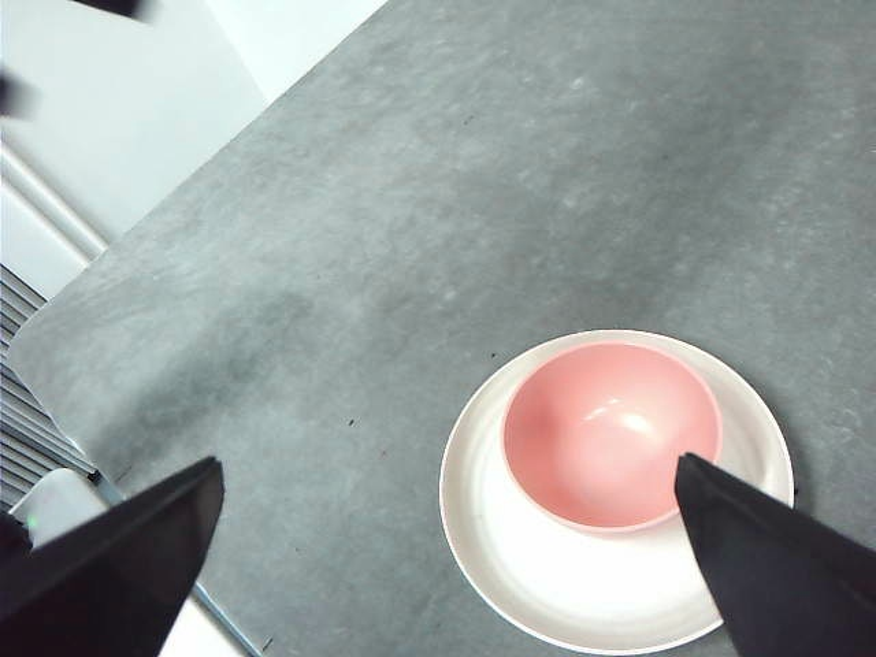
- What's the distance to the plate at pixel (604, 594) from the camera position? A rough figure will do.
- 13 inches
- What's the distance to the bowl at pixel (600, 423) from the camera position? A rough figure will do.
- 16 inches
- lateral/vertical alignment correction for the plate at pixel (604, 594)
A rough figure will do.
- 3 inches to the right / 7 inches down
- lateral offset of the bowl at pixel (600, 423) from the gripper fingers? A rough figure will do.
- 4 inches to the right
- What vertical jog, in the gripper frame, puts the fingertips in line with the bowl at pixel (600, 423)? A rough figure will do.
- 5 inches down
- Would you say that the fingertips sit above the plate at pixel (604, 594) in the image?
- yes
